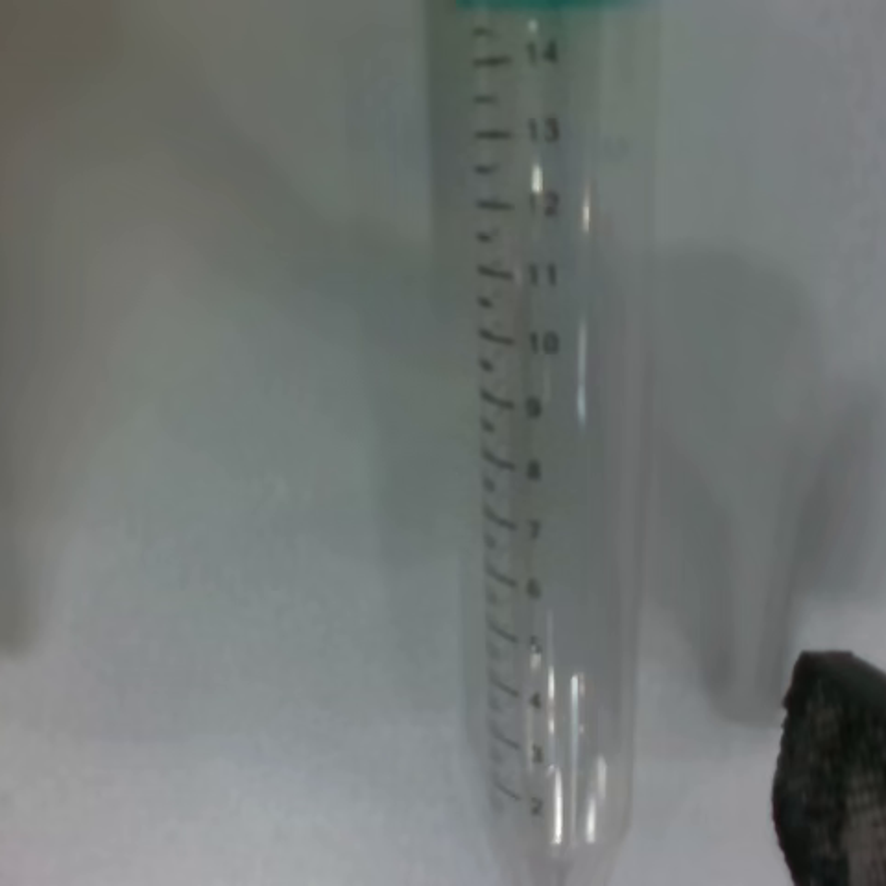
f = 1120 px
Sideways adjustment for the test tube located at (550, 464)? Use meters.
0.022 m right, more or less.
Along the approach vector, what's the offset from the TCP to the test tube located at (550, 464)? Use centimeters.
Around 1.6 cm forward.
